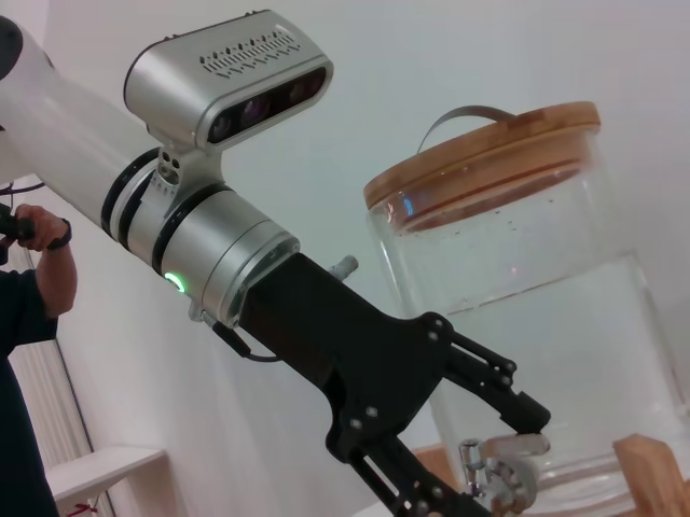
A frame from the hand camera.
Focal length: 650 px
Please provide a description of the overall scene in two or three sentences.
A robot arm with a camera mounted on it and a two-fingered gripper reaches toward the tap of a clear container with a wooden lid. A partly visible person stands at the left edge, holding up a dark object. Pale walls form the background.
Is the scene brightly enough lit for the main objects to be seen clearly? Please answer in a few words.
Yes, it is adequately lit.
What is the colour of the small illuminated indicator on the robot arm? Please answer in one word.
Green
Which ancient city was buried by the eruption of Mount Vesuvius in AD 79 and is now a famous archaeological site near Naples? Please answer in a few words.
The city of Pompeii
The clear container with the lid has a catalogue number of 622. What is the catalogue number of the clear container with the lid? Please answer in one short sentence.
The catalogue number of the container is 622.
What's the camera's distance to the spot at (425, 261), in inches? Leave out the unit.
14.9
